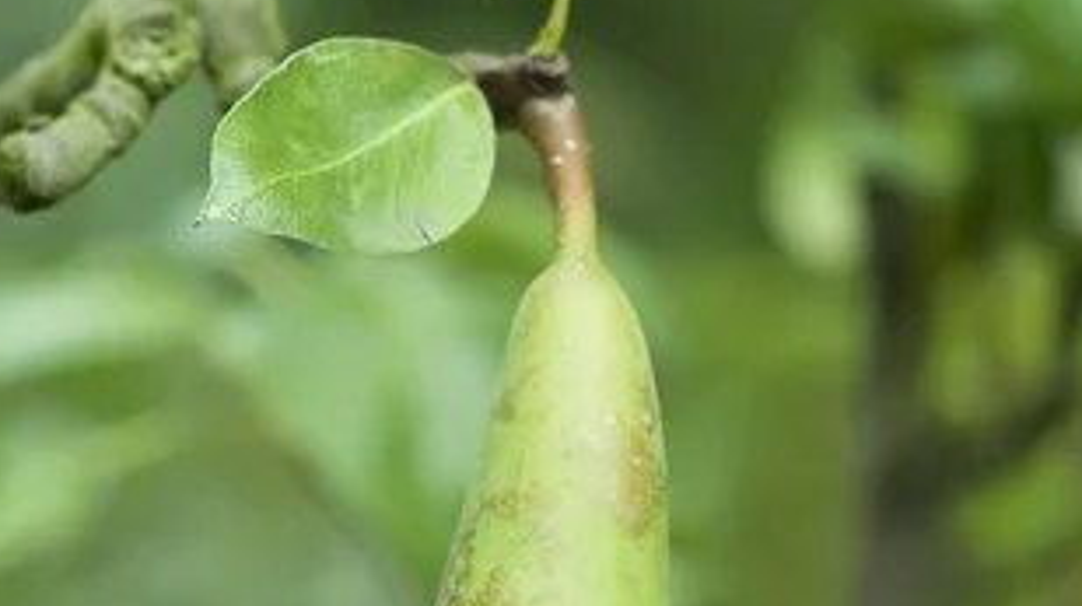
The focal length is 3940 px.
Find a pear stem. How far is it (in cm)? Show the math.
Location: (565, 169)
Endpoints: (548, 99), (586, 260)
Apparent span = √((586 − 548)² + (260 − 99)²) = 165 px
Real span ≈ 1.9 cm
Distance = focal length × real span ÷ apparent span = 3940 × 1.9 ÷ 165 = 45.4 cm
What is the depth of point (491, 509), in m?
0.469
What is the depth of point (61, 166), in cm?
45.3
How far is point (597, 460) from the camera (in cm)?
46.6
